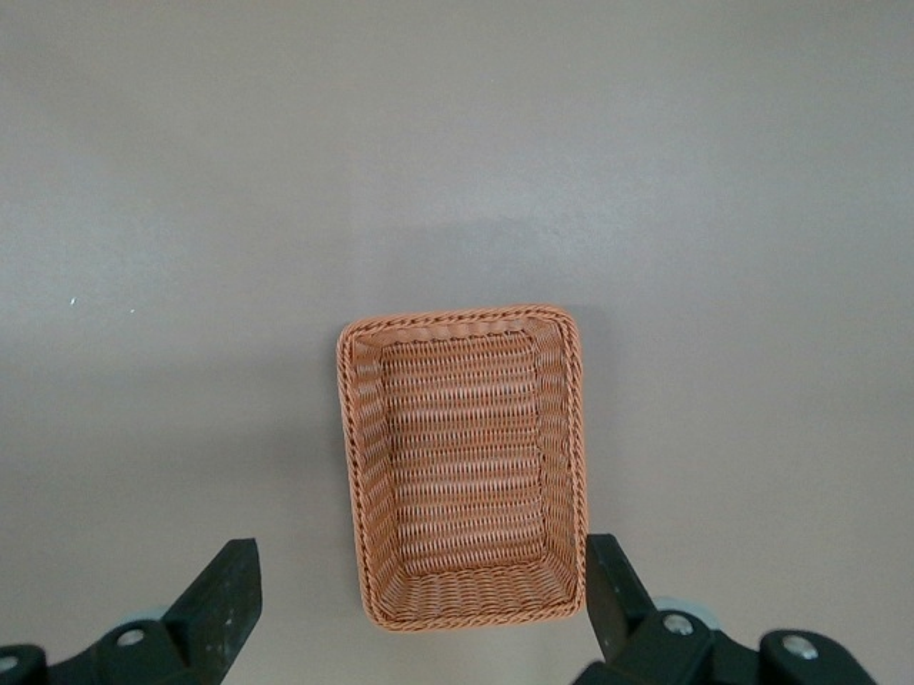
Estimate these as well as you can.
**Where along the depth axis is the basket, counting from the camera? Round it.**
61 centimetres

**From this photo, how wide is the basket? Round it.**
24 centimetres

